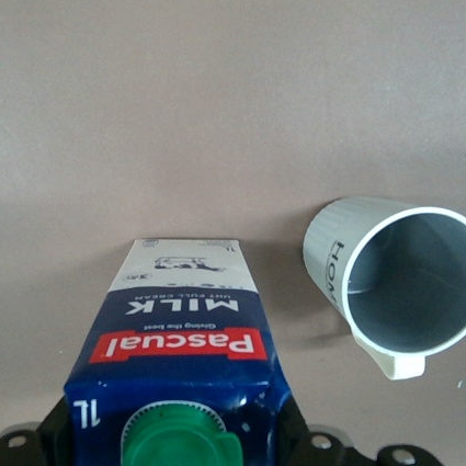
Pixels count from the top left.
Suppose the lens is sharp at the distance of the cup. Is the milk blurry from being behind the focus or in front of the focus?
In front of the focus

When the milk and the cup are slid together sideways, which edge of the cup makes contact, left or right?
Left

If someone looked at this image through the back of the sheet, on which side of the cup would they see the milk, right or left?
Right

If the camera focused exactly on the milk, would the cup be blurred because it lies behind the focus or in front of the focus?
Behind the focus

